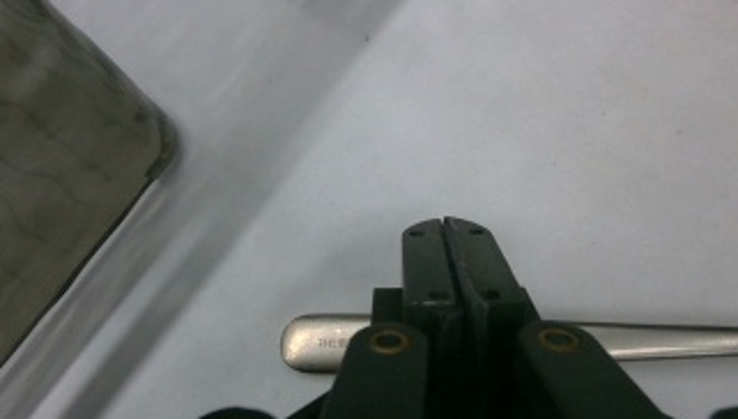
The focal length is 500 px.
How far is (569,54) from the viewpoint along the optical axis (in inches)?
4.90

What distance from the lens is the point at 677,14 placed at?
12.5 centimetres

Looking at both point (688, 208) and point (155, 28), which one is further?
point (155, 28)

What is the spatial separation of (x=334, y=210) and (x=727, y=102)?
101 mm

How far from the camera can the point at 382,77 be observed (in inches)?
4.98

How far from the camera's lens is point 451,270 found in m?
0.082

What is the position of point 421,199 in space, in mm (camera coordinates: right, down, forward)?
(13, -2, 118)

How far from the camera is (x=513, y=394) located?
0.069 meters

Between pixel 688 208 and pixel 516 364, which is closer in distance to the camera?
pixel 516 364

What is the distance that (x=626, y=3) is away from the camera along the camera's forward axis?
4.99 inches

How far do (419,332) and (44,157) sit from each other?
0.072 metres

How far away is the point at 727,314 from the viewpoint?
10.7cm

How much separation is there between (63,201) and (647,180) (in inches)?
4.98

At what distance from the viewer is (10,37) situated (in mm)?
73

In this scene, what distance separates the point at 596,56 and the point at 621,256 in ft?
0.168

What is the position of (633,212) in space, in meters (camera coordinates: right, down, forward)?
(0.063, 0.001, 0.114)

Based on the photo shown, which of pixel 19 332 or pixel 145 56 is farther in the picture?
pixel 145 56

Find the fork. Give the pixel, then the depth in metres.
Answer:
(651, 341), 0.106 metres
